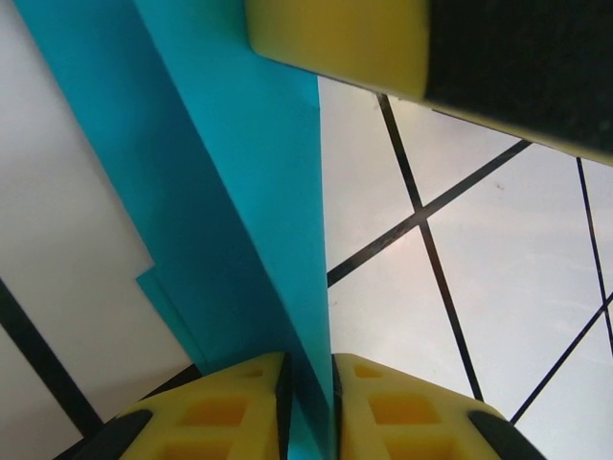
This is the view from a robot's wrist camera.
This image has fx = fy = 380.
Identify whichever of the surface at (557, 360) and the surface at (51, 283) lies farther from the camera. Answer: The surface at (557, 360).
Along the viewing direction, how far away is the surface at (414, 191)? Answer: 116 millimetres.
Estimate the depth separation of the surface at (574, 259) relative to the surface at (392, 141). Answer: 60 millimetres.
The surface at (541, 420): less than 80 millimetres from camera? Yes or no? Answer: No.
Depth estimate for the surface at (90, 355), please. Answer: 74 millimetres.
